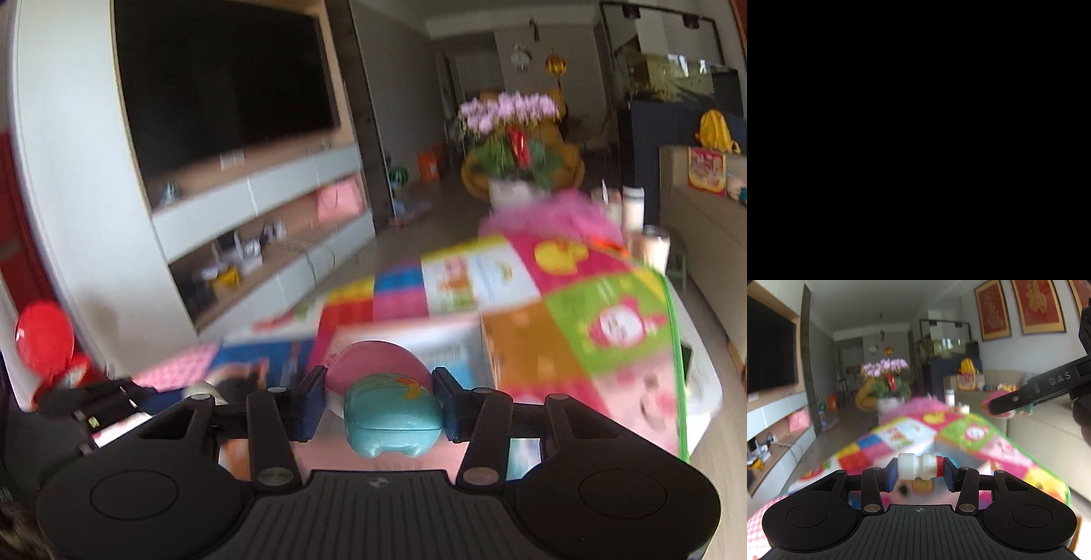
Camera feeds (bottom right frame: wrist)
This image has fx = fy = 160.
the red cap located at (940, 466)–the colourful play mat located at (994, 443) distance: 49 centimetres
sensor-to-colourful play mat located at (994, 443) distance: 54 centimetres
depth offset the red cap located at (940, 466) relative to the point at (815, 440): -189 centimetres
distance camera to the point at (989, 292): 179 centimetres
